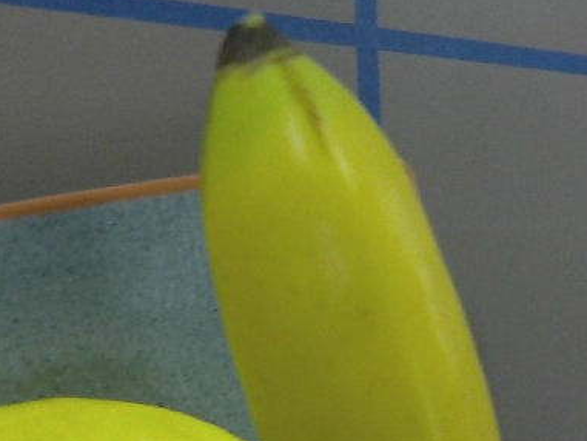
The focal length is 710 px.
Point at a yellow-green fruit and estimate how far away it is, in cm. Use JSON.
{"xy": [345, 327], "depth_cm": 11.6}
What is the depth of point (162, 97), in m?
0.277
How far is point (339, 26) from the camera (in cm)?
31.0
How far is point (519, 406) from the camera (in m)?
0.322
